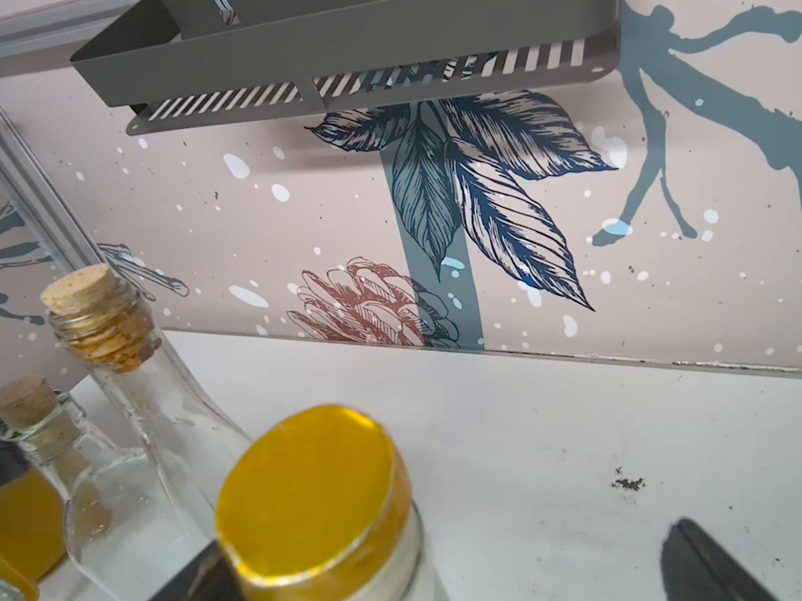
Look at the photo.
1. Compute the displacement from the fingertips to the gold cap at 312,501 in the end-effector frame. Answer in inches. No need to be exact. Write numbers in words.
left one inch, up one inch, back one inch
